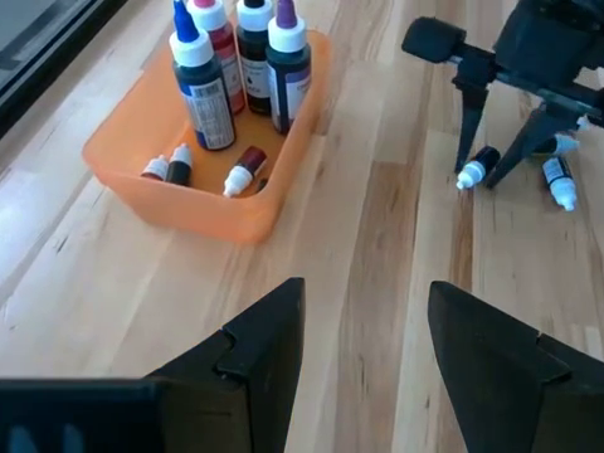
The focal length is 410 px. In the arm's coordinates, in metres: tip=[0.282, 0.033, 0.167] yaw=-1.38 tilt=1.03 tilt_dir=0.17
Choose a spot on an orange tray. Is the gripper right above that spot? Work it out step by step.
Orange tray: pixel (146, 127)
Where the gripper would land: (346, 438)
Offset right in the image ≈ -0.160 m
Offset up in the image ≈ 0.214 m
Image right, in the arm's axes = (cos(yaw), sin(yaw)) = (cos(-1.38), sin(-1.38)) = (0.190, -0.982)
Image up, in the arm's axes = (-sin(yaw), cos(yaw)) = (0.982, 0.190)
Move = offset right · image right + offset up · image up = -0.160 · (0.190, -0.982) + 0.214 · (0.982, 0.190) = (0.180, 0.198) m
New position = tip + move = (0.282, 0.033) + (0.180, 0.198) = (0.462, 0.231) m
Length of the move = √(0.180² + 0.198²) = 0.268 m
Lined up (within 0.02 m)? 0.268 ≥ 0.02, so no
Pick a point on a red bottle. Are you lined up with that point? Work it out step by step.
Red bottle: pixel (222, 33)
Where the gripper would land: (346, 438)
Offset right in the image ≈ -0.098 m
Offset up in the image ≈ 0.261 m
Image right, in the arm's axes = (cos(yaw), sin(yaw)) = (cos(-1.38), sin(-1.38)) = (0.190, -0.982)
Image up, in the arm's axes = (-sin(yaw), cos(yaw)) = (0.982, 0.190)
Move = offset right · image right + offset up · image up = -0.098 · (0.190, -0.982) + 0.261 · (0.982, 0.190) = (0.238, 0.146) m
New position = tip + move = (0.282, 0.033) + (0.238, 0.146) = (0.520, 0.179) m
Length of the move = √(0.238² + 0.146²) = 0.279 m
Lined up (within 0.02 m)? 0.279 ≥ 0.02, so no
